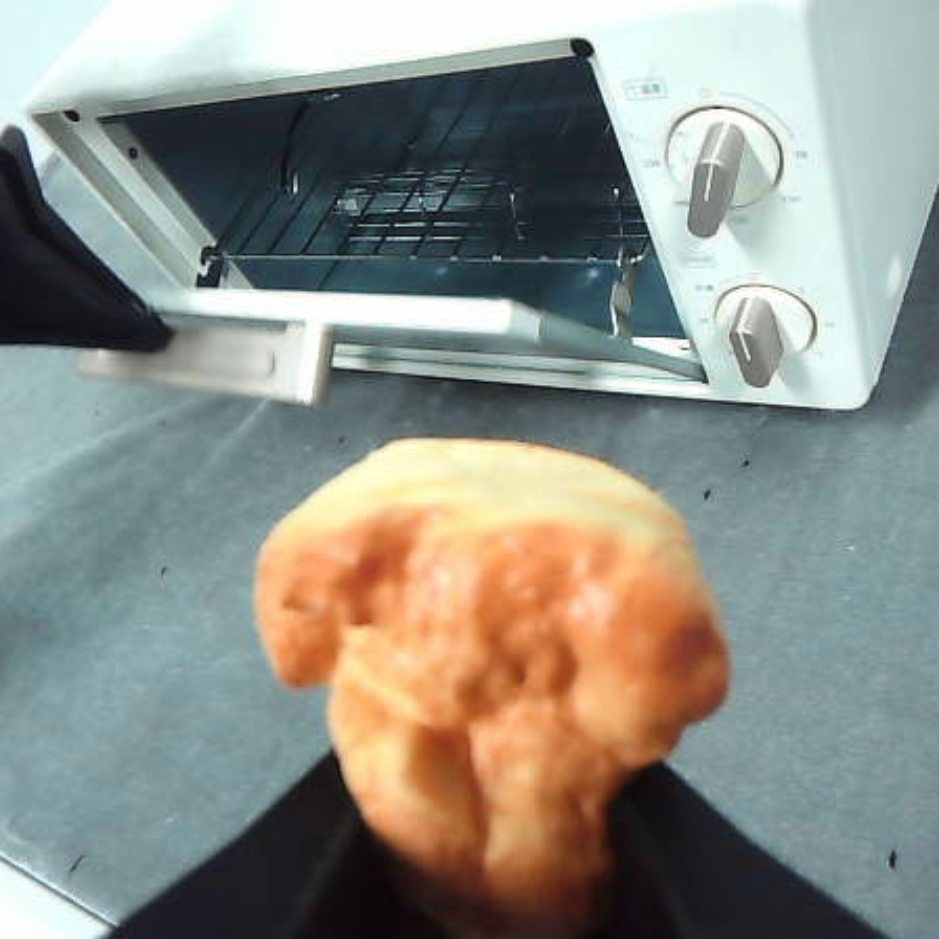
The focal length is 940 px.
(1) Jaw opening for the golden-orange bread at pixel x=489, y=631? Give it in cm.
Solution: 3.9 cm
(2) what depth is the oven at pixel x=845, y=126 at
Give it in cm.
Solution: 28.2 cm
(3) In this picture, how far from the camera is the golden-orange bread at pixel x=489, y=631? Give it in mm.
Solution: 83 mm
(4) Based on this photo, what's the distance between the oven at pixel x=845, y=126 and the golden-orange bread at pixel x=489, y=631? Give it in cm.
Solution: 25.8 cm
